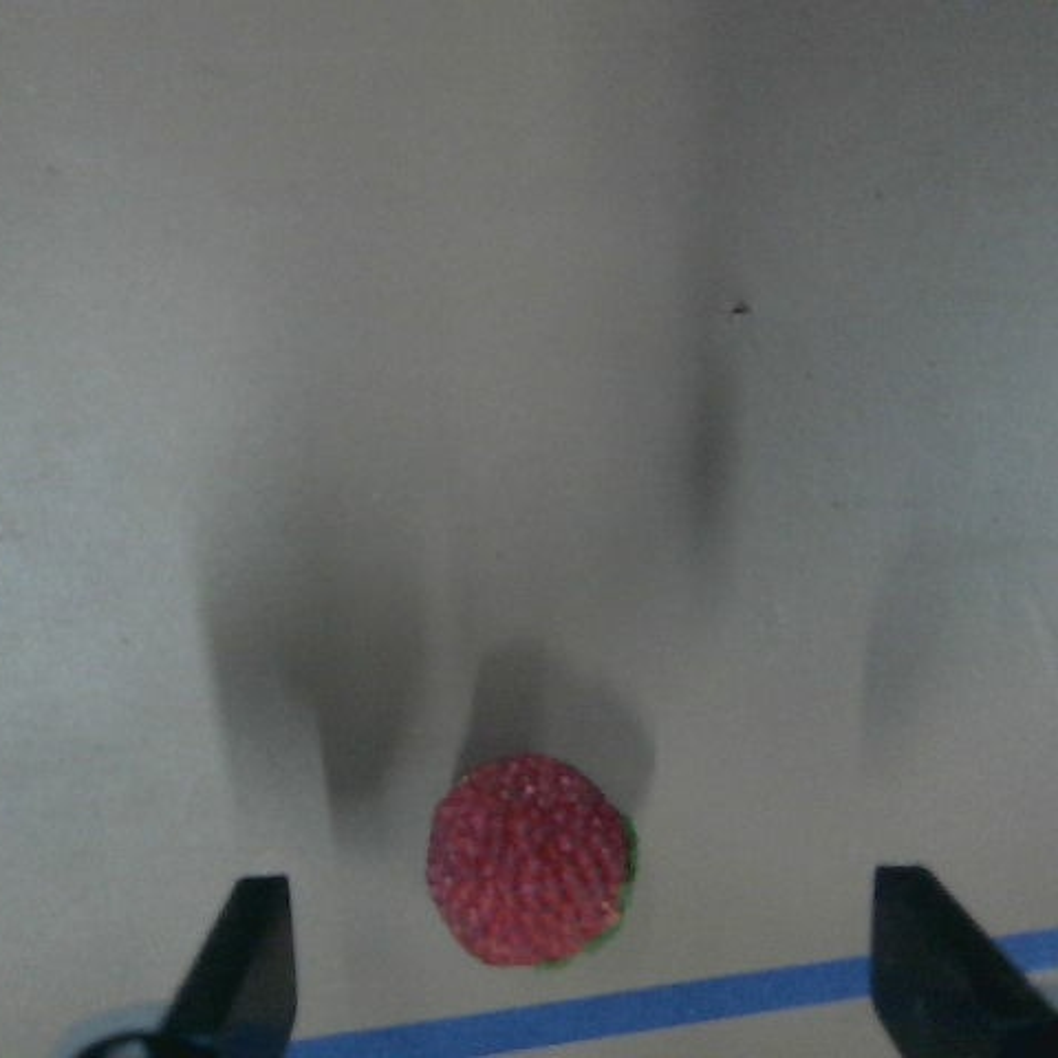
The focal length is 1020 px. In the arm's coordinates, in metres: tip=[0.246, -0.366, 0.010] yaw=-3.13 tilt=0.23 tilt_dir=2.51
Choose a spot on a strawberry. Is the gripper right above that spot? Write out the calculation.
Strawberry: pixel (532, 847)
Spot straight below the gripper: (576, 900)
Gap right in the picture: about -0.007 m
Gap up in the picture: about 0.009 m
Picture right, in the arm's axes = (cos(yaw), sin(yaw)) = (cos(-3.13), sin(-3.13)) = (-1.000, -0.012)
Picture up, in the arm's axes = (-sin(yaw), cos(yaw)) = (0.012, -1.000)
Move = gap right * picture right + gap up * picture up = -0.007 * (-1.000, -0.012) + 0.009 * (0.012, -1.000) = (0.007, -0.009) m
New position = tip + move = (0.246, -0.366) + (0.007, -0.009) = (0.253, -0.375) m
Distance to move = sqrt(0.007^2 + (-0.009)^2) = 0.011 m
Lined up (within 0.02 m)? 0.011 < 0.02, so yes
